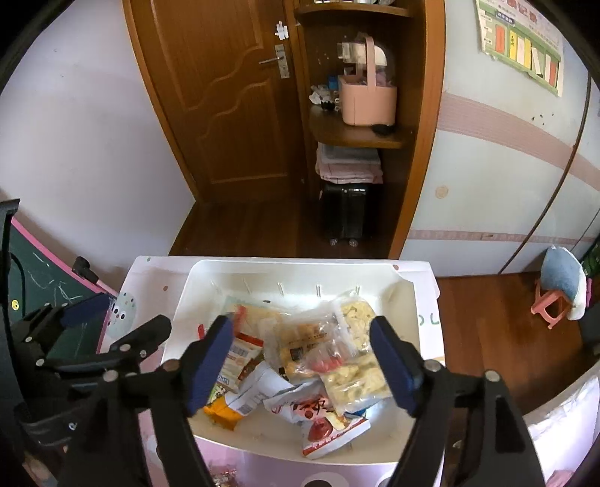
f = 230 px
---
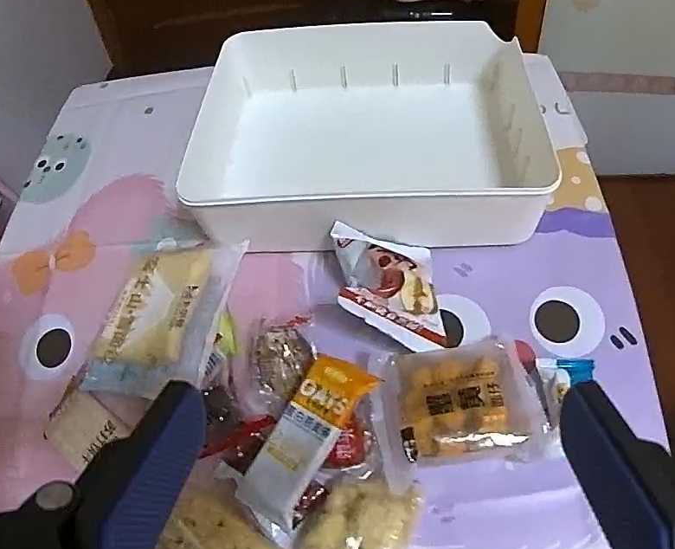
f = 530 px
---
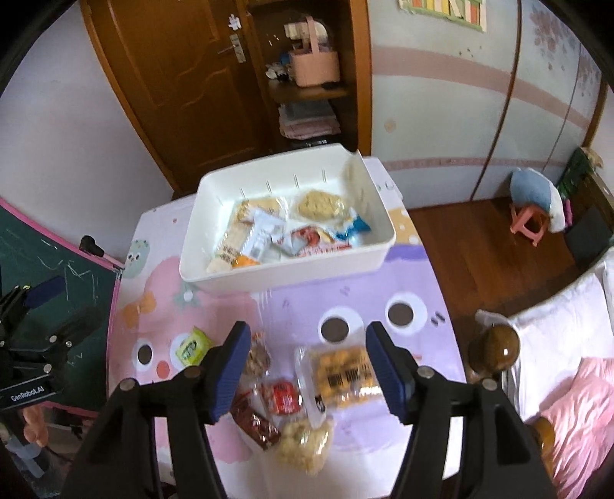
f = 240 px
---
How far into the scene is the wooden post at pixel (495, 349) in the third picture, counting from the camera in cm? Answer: 34.8
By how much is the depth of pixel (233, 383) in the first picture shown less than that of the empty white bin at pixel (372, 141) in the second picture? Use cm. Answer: 29.9
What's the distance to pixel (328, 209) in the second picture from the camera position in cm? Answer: 41.2
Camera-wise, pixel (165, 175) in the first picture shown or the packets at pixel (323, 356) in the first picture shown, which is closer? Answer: packets at pixel (323, 356) in the first picture shown
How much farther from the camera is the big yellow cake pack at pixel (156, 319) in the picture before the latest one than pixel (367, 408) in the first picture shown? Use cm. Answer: 18.5
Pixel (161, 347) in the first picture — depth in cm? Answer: 33.3
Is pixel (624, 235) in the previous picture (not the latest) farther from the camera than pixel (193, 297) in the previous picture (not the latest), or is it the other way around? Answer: pixel (624, 235) in the previous picture (not the latest)
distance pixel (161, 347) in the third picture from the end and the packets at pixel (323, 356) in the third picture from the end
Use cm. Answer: 28.9
